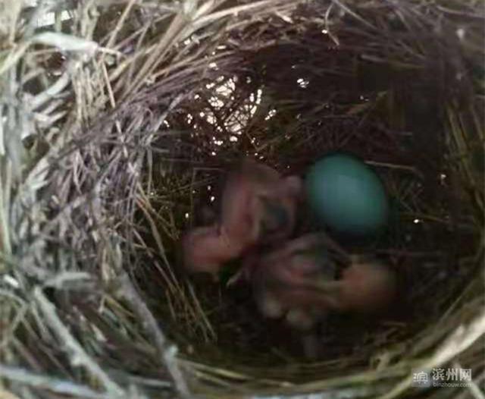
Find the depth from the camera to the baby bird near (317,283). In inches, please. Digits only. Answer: 10.2
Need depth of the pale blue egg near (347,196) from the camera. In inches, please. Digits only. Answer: 10.5
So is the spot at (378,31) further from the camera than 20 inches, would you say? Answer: Nope.
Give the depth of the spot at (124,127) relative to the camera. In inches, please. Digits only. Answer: 10.5
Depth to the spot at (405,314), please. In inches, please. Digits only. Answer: 10.1
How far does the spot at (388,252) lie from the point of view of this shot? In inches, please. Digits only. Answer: 10.5
